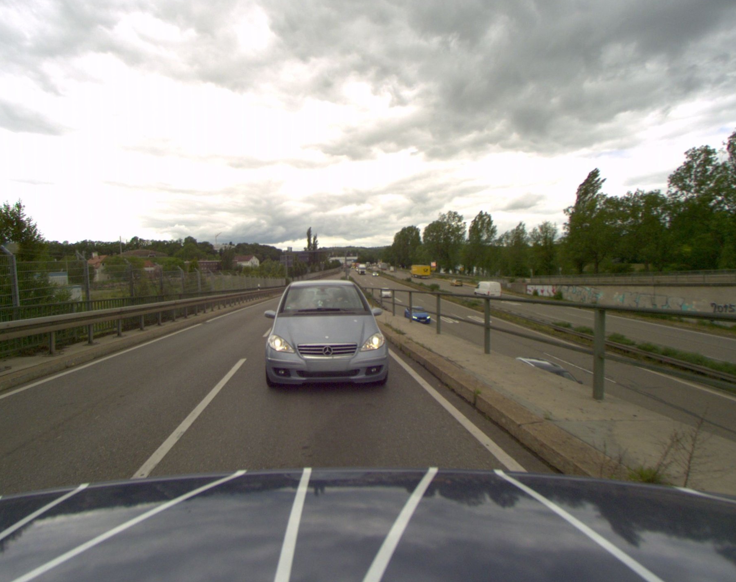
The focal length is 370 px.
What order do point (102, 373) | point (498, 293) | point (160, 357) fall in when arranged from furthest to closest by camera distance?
point (498, 293) → point (160, 357) → point (102, 373)

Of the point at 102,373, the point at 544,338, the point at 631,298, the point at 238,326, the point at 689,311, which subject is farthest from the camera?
the point at 631,298

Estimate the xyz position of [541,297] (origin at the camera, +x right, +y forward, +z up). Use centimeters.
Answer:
(2428, 6000, -91)

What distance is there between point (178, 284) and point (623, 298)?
48.4m

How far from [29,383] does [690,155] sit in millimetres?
67150

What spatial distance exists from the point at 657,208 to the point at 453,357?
70658mm

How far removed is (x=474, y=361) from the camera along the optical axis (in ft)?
22.8

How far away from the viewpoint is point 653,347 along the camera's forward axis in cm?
2501

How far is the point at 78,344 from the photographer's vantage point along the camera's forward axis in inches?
333

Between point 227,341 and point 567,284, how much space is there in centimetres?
5571

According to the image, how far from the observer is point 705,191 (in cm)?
4855

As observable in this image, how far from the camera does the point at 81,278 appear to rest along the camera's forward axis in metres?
8.76

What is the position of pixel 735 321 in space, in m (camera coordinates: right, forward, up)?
(29.15, 36.13, -2.46)

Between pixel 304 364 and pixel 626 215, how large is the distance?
58.8 metres

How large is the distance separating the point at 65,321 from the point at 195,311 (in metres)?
7.75

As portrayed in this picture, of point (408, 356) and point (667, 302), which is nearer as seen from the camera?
point (408, 356)

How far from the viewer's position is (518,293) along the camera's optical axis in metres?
66.5

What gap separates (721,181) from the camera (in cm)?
4815

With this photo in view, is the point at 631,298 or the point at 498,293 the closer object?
the point at 631,298

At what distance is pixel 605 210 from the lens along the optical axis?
56.7m

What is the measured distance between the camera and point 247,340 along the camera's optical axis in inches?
411

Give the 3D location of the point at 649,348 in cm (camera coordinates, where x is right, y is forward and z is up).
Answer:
(1589, 2504, -335)
